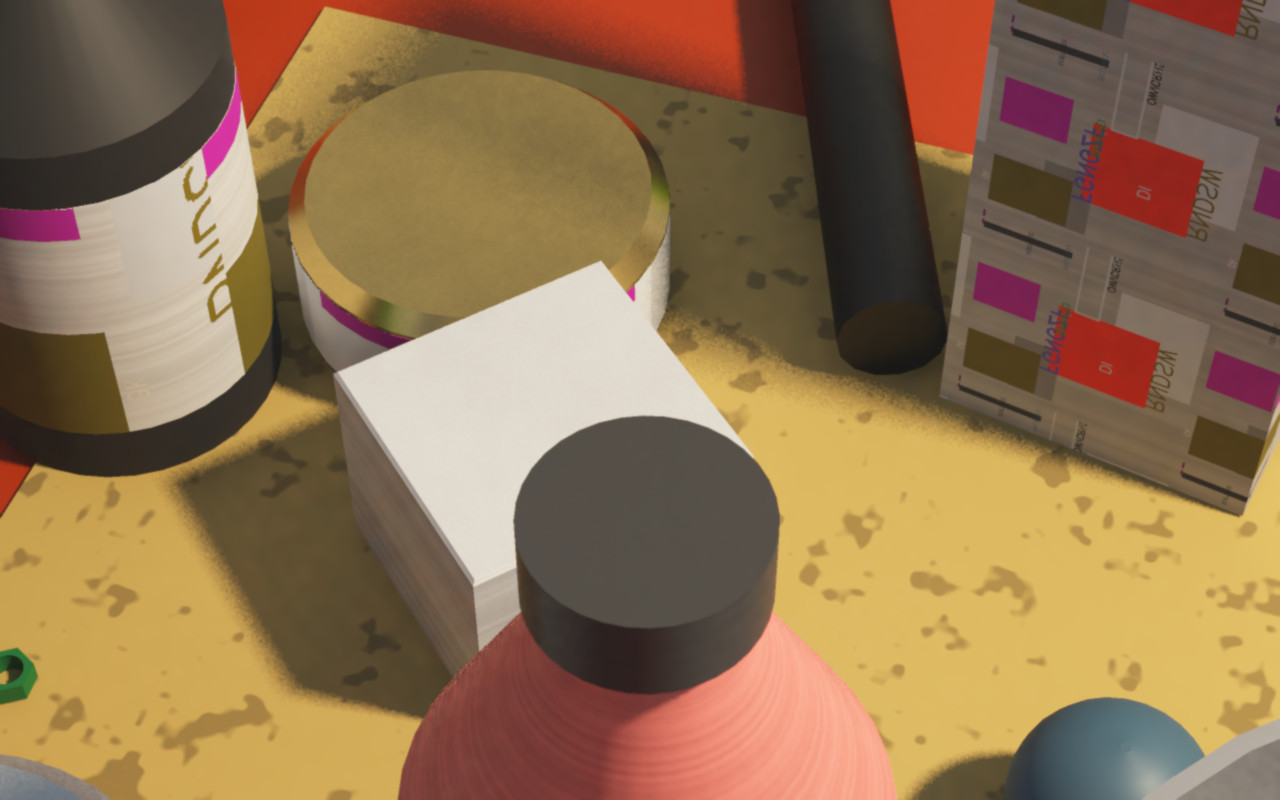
What's the z-distance of the can at column 470, row 208 from the camera? about 542 millimeters
What's the z-distance of the spot at column 350, row 160 from the camera? about 552 millimeters
What's the z-distance of the spot at column 449, row 131 from the camera? about 558 millimeters
What's the z-distance of the spot at column 670, row 554 from the camera? about 274 millimeters
What's the z-distance of the spot at column 60, row 413 from the camera? about 523 millimeters
What's the z-distance of the spot at column 562, row 273 from the camera? about 530 millimeters
